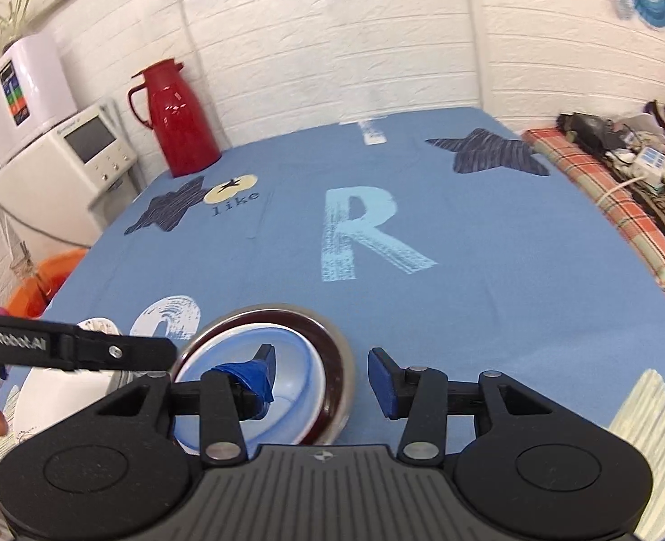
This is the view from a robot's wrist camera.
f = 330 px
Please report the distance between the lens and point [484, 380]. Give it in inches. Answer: 3.4 in
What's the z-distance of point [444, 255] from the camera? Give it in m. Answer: 0.334 m
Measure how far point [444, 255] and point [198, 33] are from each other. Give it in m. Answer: 0.773 m
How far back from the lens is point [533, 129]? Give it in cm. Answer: 75.0 cm
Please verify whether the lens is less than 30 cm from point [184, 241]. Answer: Nope
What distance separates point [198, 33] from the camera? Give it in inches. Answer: 24.7 in
